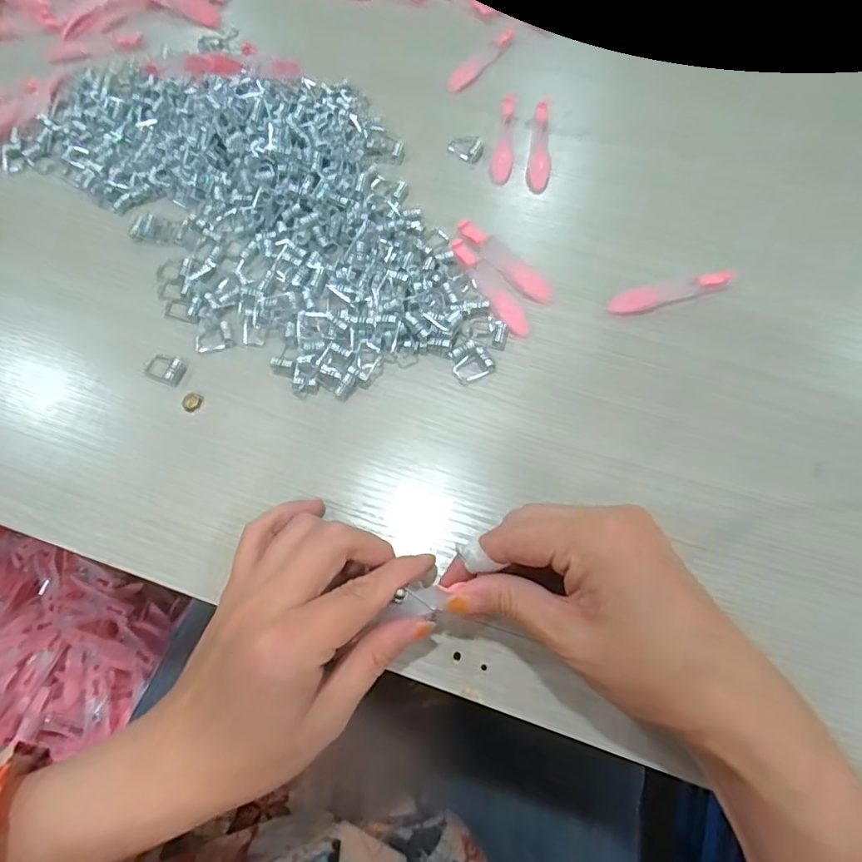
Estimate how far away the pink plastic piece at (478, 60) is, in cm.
43.2
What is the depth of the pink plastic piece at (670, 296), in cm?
34.2
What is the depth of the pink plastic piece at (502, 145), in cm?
39.8
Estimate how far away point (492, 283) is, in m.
0.34
